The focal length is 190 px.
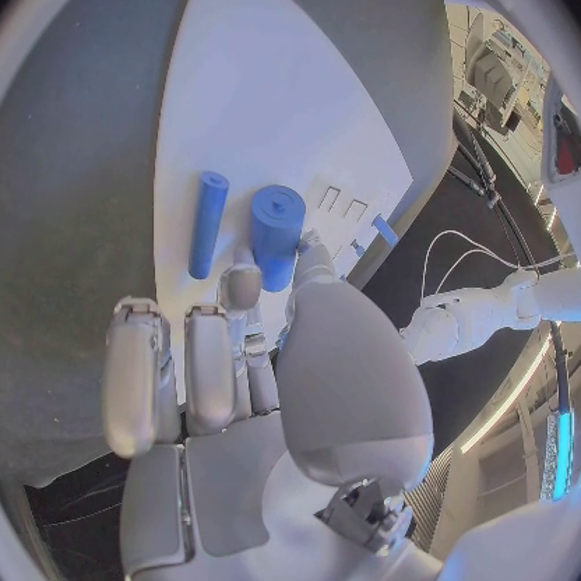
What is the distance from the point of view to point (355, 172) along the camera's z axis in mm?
169

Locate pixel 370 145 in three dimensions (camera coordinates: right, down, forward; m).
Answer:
(0.079, -0.114, 0.157)

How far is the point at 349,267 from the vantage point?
37.7 centimetres

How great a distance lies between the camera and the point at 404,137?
185mm

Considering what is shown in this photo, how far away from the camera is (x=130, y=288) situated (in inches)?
3.65

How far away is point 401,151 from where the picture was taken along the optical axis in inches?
8.04

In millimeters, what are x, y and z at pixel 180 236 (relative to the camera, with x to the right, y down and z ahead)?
(-62, -25, 95)

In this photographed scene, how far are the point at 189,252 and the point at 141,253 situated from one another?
1.14 inches

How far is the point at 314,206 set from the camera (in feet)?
0.499

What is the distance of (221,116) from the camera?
0.069 meters

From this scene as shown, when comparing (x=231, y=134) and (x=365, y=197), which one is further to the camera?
(x=365, y=197)

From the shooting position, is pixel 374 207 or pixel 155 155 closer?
pixel 155 155

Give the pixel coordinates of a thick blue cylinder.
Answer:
[277,232]

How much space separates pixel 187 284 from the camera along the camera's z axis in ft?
0.398

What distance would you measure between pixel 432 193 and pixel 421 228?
0.123 meters

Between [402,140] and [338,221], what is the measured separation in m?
0.137

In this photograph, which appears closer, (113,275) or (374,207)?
(113,275)
